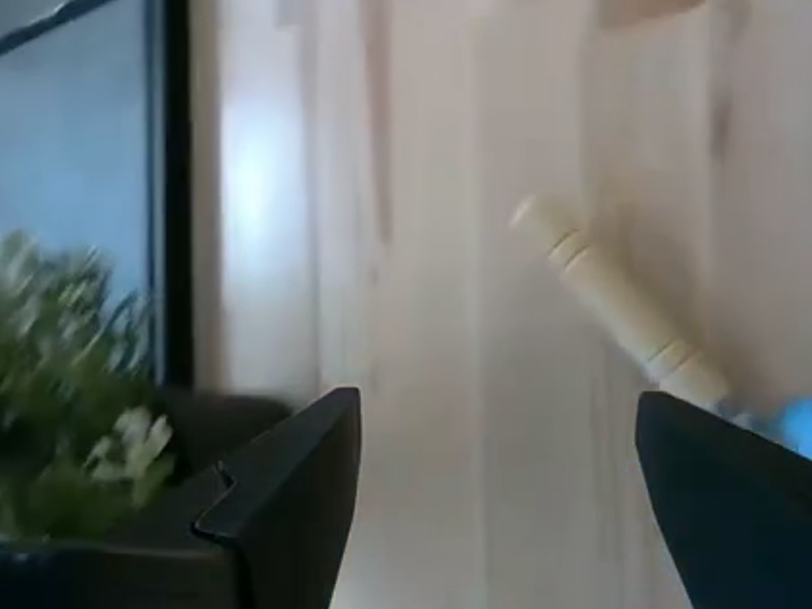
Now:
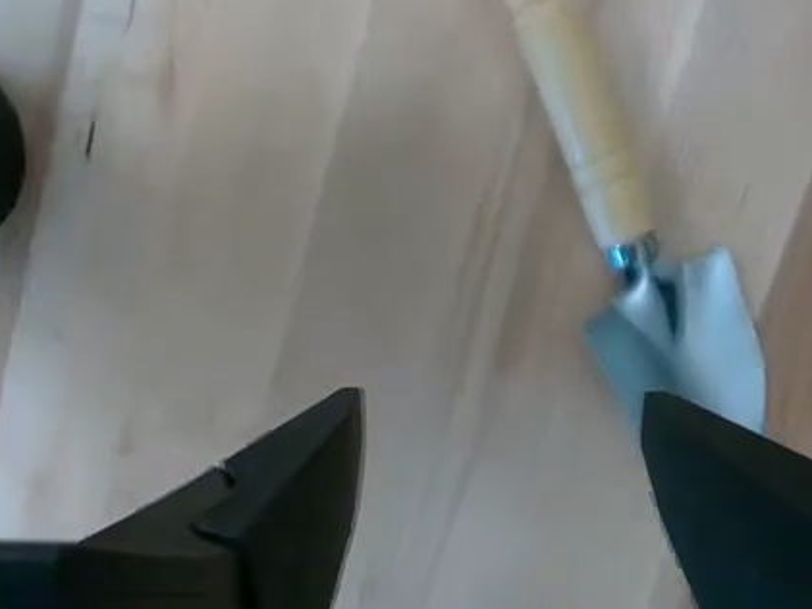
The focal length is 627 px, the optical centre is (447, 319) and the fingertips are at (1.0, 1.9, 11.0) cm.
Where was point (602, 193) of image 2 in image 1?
[675, 375]
